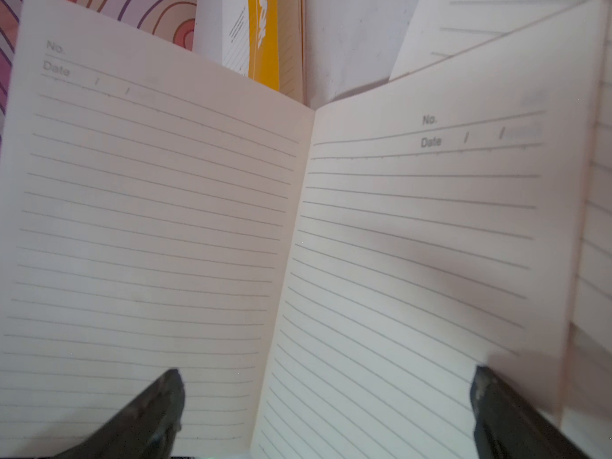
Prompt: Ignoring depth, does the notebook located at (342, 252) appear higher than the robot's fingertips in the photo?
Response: Yes.

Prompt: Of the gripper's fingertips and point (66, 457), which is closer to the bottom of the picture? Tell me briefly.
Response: Point (66, 457) is nearer the bottom of the picture than the gripper's fingertips.

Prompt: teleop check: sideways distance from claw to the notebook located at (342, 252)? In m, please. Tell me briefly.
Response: Should be 0.004 metres right.

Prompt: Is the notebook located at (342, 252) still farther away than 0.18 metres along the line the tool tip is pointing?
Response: no

